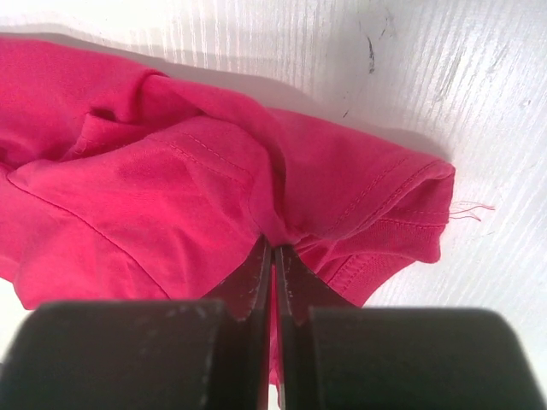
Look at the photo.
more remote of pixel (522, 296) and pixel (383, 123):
Pixel (522, 296).
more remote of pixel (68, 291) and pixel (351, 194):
Pixel (68, 291).
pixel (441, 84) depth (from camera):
127 mm.
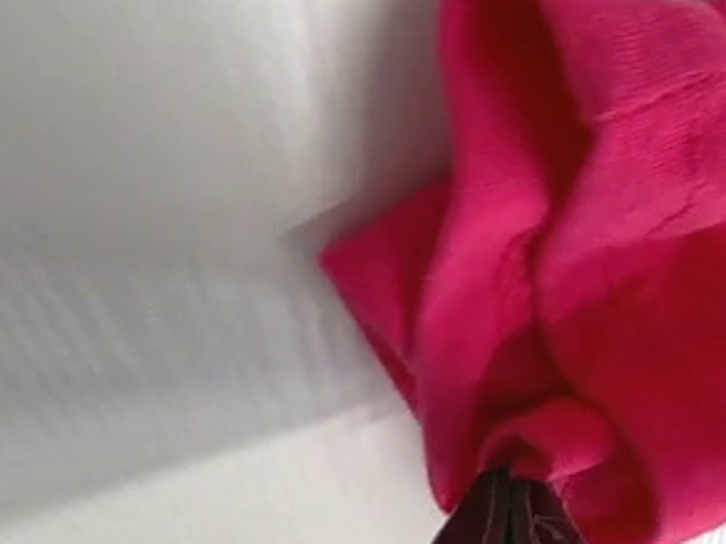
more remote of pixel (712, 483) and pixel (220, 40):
Pixel (712, 483).
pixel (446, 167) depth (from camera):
126 mm.
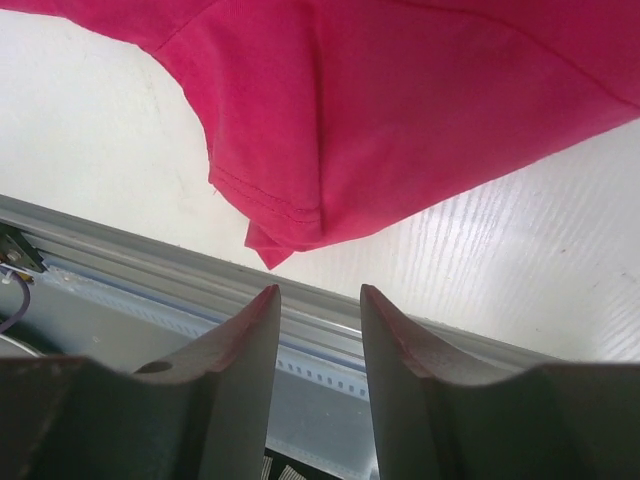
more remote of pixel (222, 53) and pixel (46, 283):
Pixel (46, 283).
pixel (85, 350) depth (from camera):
682 mm.
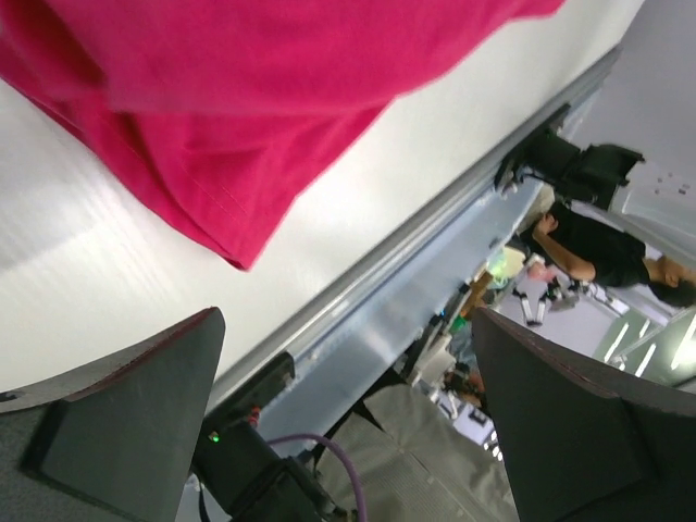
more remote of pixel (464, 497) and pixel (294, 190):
Pixel (464, 497).
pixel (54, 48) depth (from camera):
108 mm.
